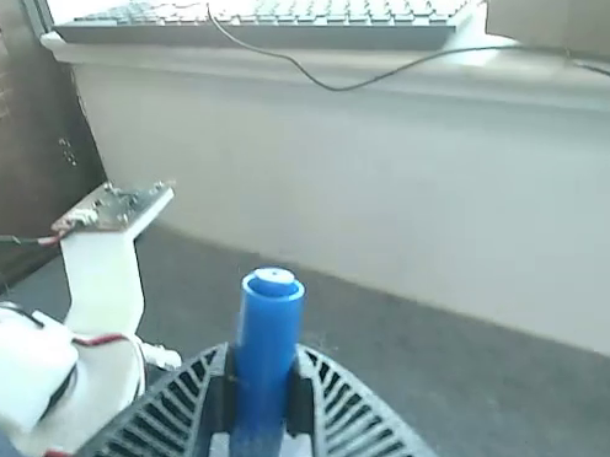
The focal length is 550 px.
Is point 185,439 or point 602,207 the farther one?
point 602,207

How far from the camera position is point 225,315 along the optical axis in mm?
628

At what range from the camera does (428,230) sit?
561 mm

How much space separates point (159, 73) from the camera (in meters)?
0.628

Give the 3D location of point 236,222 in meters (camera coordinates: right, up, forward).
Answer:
(-0.089, 0.007, 0.720)

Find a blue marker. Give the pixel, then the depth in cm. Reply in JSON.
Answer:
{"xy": [265, 328], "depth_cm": 11.7}

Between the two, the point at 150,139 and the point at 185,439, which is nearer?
the point at 185,439

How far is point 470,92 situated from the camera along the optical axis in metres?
0.442

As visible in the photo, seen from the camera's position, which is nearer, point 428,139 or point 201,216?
point 428,139

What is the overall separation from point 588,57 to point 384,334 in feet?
1.035

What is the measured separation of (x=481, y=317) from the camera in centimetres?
57.9

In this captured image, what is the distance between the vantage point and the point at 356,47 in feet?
1.501

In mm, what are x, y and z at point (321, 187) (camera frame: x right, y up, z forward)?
(18, 45, 607)

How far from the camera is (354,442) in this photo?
96mm

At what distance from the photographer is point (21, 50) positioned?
0.667m

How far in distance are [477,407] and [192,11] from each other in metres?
0.458

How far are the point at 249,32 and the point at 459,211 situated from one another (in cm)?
25.2

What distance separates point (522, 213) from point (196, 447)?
17.90 inches
